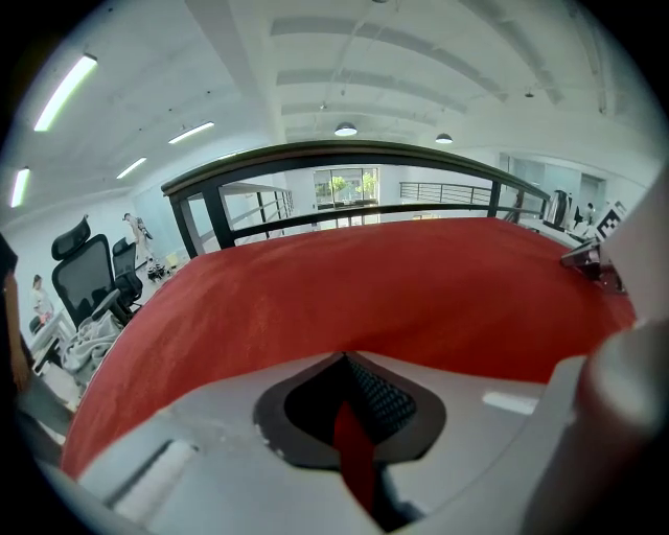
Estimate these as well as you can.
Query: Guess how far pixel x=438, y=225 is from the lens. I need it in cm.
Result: around 44.3 cm
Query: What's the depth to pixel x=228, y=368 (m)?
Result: around 0.113 m
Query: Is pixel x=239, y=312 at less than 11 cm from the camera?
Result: no
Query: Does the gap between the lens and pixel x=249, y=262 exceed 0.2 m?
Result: yes
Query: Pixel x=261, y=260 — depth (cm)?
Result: around 30.1 cm
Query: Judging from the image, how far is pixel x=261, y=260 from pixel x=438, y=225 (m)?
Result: around 0.507 m
